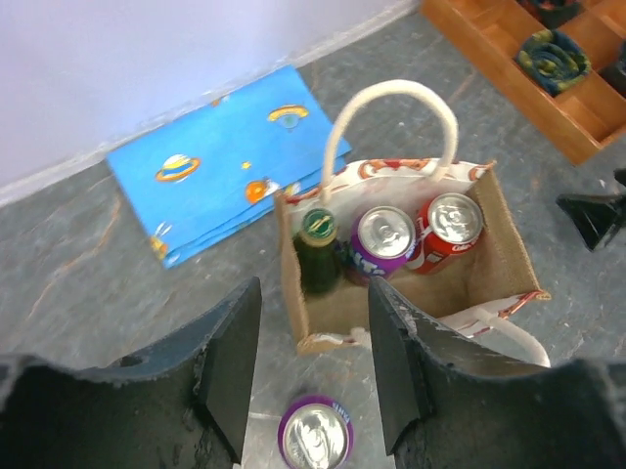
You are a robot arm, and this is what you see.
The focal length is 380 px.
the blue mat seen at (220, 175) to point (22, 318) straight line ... 11.3 inches
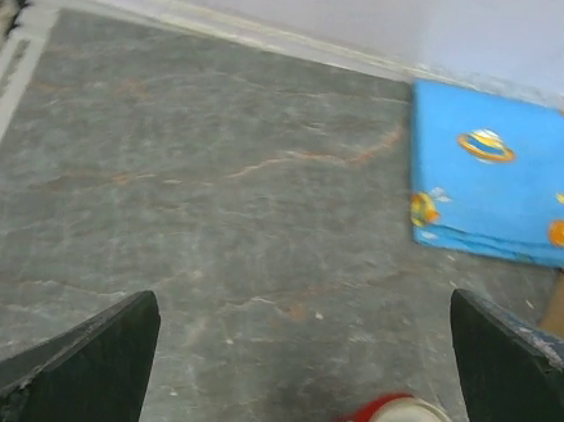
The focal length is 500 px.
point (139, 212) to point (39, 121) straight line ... 4.8 inches
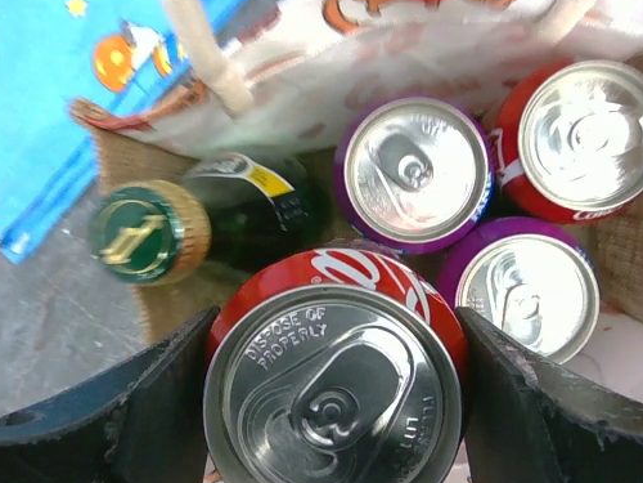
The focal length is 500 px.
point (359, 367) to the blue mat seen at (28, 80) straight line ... 12.0 inches
